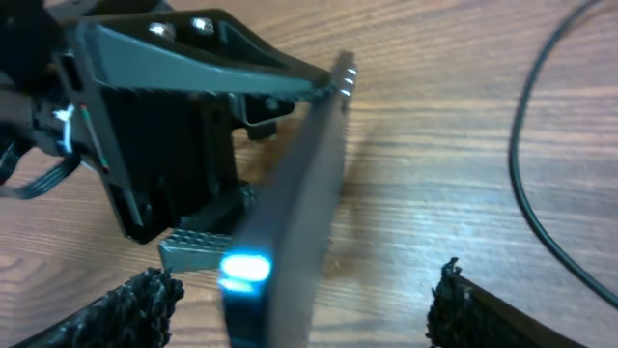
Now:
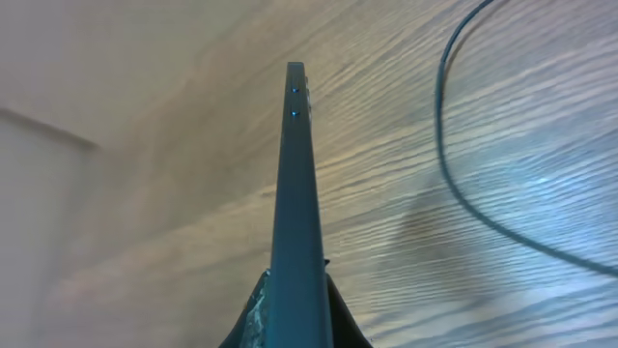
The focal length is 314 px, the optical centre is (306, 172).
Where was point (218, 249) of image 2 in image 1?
hidden
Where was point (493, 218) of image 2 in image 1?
[562, 249]
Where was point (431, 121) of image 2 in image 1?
[510, 103]
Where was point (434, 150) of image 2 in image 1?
[504, 139]
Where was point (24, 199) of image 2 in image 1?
out of view
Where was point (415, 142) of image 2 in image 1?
[481, 121]
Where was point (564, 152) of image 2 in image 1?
out of view
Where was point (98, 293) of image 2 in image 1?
out of view
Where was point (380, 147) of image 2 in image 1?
[431, 111]
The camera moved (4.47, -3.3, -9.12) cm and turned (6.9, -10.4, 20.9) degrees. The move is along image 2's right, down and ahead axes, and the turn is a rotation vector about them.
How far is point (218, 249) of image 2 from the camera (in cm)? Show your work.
Same point in image 1: hidden, so can't triangulate
Estimated depth ≈ 41.9 cm
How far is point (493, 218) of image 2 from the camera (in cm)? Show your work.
Same point in image 1: (562, 249)
Lens distortion: small
Corrected for the turn = (562, 249) rotated by (-6.9, 10.4, -20.9) degrees = (703, 178)
Shift in x = 703 − 493 = 210 px
Pixels from centre = 703 − 306 = 397 px
Depth = (focal length × move right − pixels from centre × move ahead) ÷ shift = (314 × 4.47 − 397 × (-9.12)) ÷ 210 = (1403.58 − (-3620.64)) ÷ 210 = 5024.22 ÷ 210 = 23.9 cm
